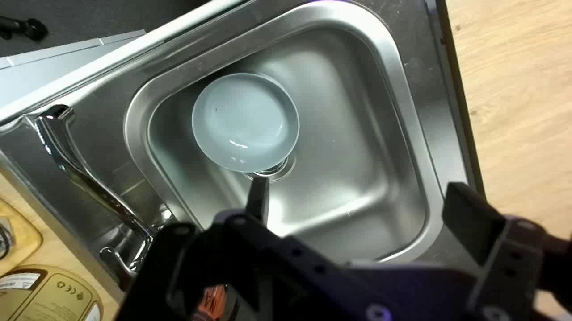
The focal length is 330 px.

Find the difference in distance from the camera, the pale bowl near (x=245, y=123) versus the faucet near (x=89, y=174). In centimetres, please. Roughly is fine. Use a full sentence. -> Behind the faucet near (x=89, y=174), at a greater camera distance, sits the pale bowl near (x=245, y=123), by 23 cm.
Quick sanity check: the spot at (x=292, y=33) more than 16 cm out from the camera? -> yes
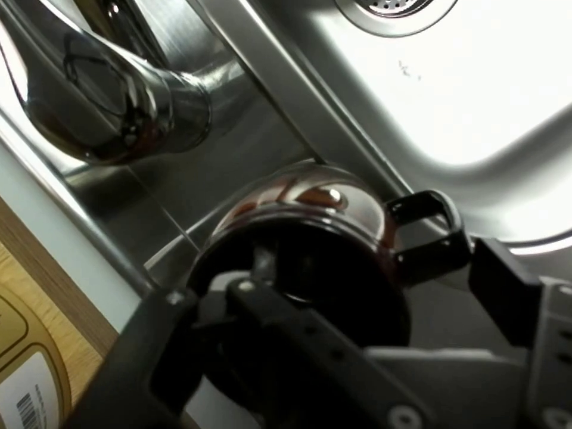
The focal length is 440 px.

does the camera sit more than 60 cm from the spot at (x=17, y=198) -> no
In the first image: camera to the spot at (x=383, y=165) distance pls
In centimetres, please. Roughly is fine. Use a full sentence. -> The spot at (x=383, y=165) appears at a camera distance of 63 cm.
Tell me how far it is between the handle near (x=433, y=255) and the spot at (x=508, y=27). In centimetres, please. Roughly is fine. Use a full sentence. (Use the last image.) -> Measured point to point, the handle near (x=433, y=255) and the spot at (x=508, y=27) are 28 cm apart.
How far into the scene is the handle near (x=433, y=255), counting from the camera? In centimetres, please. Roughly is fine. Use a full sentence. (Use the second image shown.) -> In camera coordinates, the handle near (x=433, y=255) has a depth of 18 cm.
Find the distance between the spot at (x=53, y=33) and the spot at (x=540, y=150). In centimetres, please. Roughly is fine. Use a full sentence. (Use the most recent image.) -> A straight line from the spot at (x=53, y=33) to the spot at (x=540, y=150) would be 37 cm long.
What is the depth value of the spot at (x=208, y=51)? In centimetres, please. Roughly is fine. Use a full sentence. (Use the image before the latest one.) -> In camera coordinates, the spot at (x=208, y=51) has a depth of 40 cm.
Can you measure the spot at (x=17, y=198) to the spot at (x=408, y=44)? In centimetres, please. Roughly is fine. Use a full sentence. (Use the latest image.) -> The actual distance between the spot at (x=17, y=198) and the spot at (x=408, y=44) is close to 32 cm.
